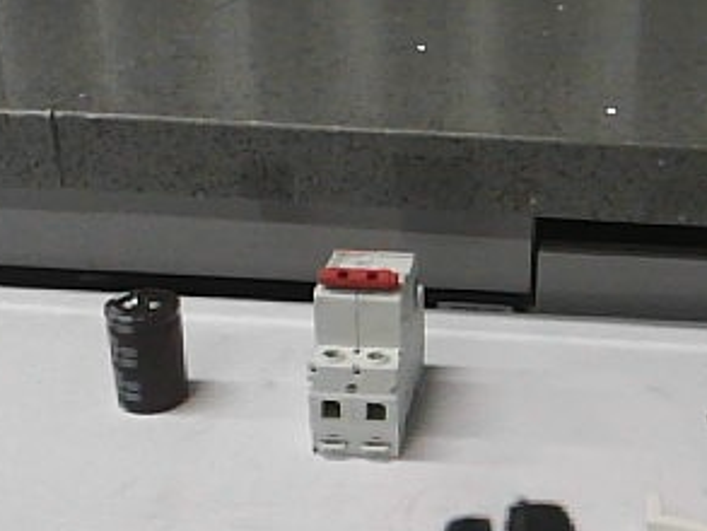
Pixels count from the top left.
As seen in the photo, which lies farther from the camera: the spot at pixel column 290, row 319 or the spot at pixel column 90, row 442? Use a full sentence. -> Comparing the spot at pixel column 90, row 442 and the spot at pixel column 290, row 319, the more distant object is the spot at pixel column 290, row 319.
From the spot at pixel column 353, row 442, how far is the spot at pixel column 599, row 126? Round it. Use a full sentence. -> The spot at pixel column 353, row 442 and the spot at pixel column 599, row 126 are 20 centimetres apart.
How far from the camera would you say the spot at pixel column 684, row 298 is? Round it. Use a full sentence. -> The z-distance from the camera to the spot at pixel column 684, row 298 is 58 centimetres.
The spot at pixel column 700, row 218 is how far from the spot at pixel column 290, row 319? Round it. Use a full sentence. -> A string stretched from the spot at pixel column 290, row 319 to the spot at pixel column 700, row 218 would measure 21 centimetres.
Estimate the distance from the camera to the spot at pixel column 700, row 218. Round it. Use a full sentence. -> From the viewpoint of this photo, the spot at pixel column 700, row 218 is 54 centimetres away.
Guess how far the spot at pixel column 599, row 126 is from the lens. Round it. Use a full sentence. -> Relative to the camera, the spot at pixel column 599, row 126 sits at a depth of 56 centimetres.
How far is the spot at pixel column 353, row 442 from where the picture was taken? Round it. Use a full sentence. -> The spot at pixel column 353, row 442 has a depth from the camera of 48 centimetres.
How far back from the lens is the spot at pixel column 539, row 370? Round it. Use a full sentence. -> From the lens, the spot at pixel column 539, row 370 is about 54 centimetres away.
